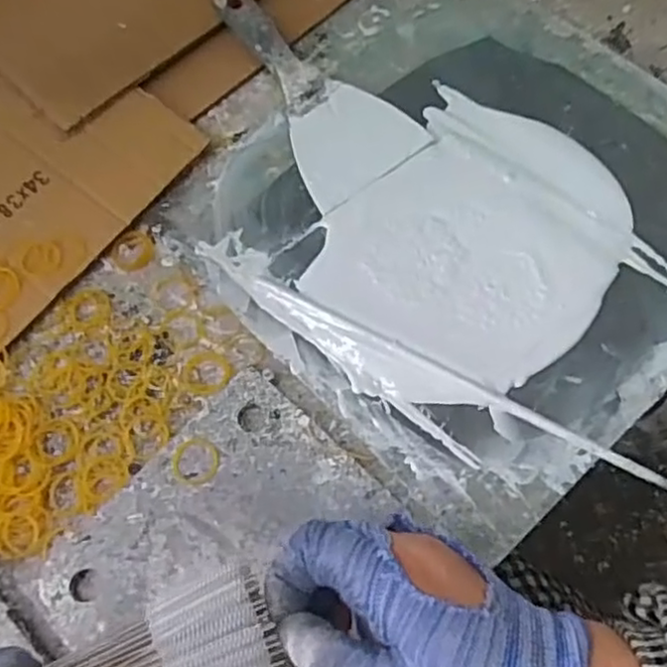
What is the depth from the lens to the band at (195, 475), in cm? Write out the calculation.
Edges: (171, 461), (220, 461)
Actual size parallel to the image plane ≈ 3.1 cm
Size in the image = 220 − 171 = 49 px
Focal length ≈ 690 px
Depth = focal length × actual size / size in the image = 690 × 3.1 / 49 = 43.7 cm
